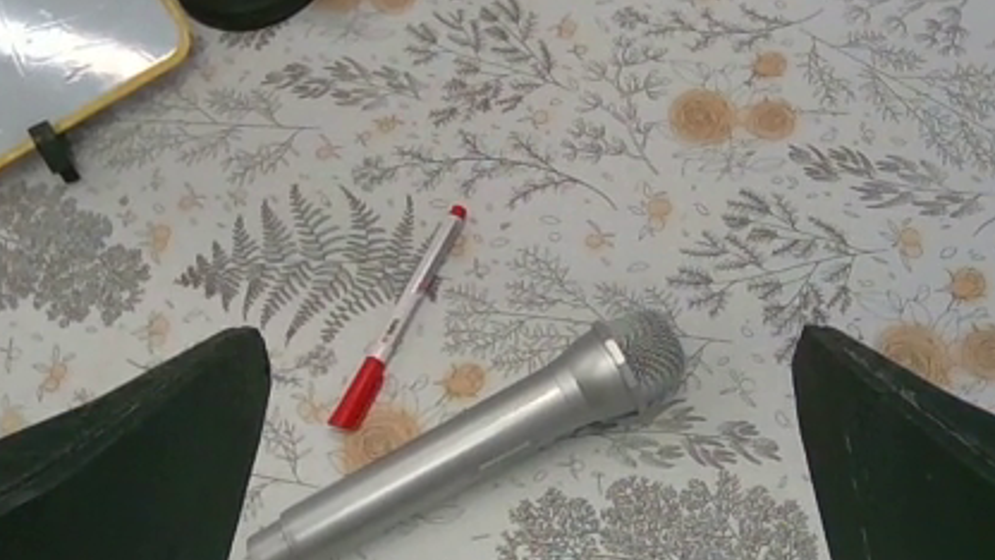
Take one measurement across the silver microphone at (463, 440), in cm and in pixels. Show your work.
True span ≈ 22.3 cm
Endpoints: (264, 527), (679, 347)
Span in the image = √((679 - 264)² + (527 - 347)²) = 452 px
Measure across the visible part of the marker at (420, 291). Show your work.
True span ≈ 13.8 cm
Endpoints: (342, 426), (466, 213)
Span in the image = √((466 - 342)² + (426 - 213)²) = 246 px
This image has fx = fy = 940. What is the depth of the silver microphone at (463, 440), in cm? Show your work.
Distance = focal length × true span / span in the image = 940 × 22.3 / 452 = 46.4 cm
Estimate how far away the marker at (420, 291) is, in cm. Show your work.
Distance = focal length × true span / span in the image = 940 × 13.8 / 246 = 52.7 cm
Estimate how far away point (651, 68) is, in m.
0.582
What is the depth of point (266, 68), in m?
0.612
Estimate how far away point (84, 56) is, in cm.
57.9
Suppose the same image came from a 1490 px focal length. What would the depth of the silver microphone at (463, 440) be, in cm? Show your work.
Distance = focal length × true span / span in the image = 1490 × 22.3 / 452 = 73.5 cm
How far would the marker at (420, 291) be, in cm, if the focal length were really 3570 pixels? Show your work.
Distance = focal length × true span / span in the image = 3570 × 13.8 / 246 = 200.3 cm
